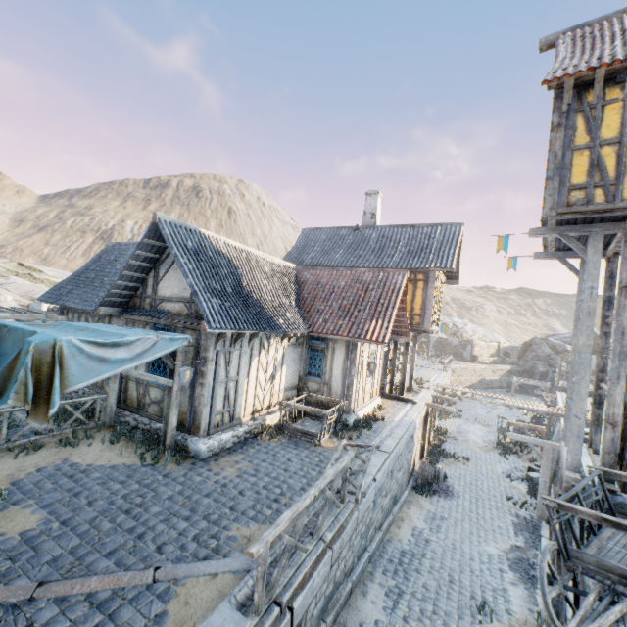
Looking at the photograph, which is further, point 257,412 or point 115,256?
point 115,256

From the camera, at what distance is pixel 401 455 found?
1152 cm

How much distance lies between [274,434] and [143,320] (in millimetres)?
5437

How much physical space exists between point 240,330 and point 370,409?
7.80 metres

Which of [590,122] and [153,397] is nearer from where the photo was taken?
[590,122]

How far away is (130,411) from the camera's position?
9.78 meters

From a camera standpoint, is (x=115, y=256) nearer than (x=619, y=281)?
No

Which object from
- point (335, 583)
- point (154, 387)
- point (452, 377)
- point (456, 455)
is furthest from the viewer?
point (452, 377)

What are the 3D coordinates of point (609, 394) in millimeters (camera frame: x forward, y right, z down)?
(7043, 6658, 1816)

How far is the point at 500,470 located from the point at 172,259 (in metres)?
19.4

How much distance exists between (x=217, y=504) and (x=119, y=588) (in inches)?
86.1

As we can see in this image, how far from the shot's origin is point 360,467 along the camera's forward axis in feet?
28.2

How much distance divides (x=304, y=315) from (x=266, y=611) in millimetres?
9889

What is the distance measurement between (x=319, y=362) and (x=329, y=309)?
7.40ft

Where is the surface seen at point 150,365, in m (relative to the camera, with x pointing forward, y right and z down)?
(9.56, -4.98, 1.60)

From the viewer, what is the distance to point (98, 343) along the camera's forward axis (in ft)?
20.8

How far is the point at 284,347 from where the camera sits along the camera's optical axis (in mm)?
11758

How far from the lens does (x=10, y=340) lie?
639 cm

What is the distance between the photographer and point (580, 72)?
6.84 m

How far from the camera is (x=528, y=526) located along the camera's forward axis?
40.3 ft

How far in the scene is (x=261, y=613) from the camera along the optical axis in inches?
156

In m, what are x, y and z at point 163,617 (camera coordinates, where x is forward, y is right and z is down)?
(3.98, -1.91, 3.86)

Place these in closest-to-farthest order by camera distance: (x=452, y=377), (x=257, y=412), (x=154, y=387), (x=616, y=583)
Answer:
(x=616, y=583) → (x=154, y=387) → (x=257, y=412) → (x=452, y=377)
